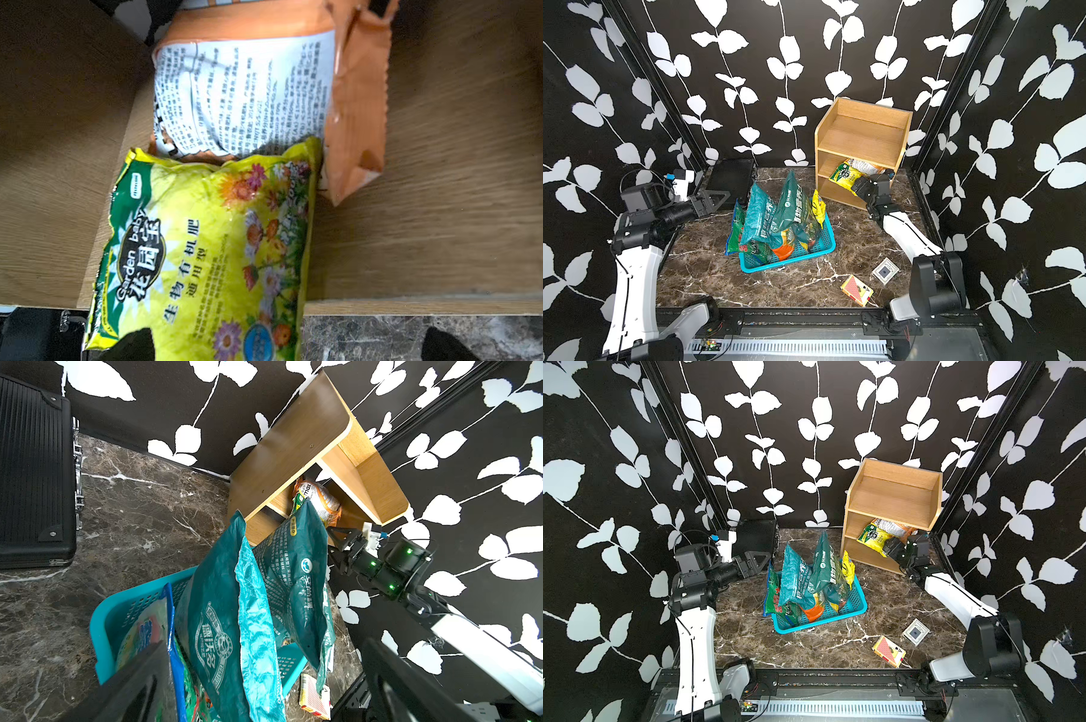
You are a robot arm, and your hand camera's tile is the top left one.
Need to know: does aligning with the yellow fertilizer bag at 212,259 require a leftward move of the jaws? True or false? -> true
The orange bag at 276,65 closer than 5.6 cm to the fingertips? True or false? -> false
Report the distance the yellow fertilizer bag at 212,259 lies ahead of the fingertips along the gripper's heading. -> 3.1 cm forward.
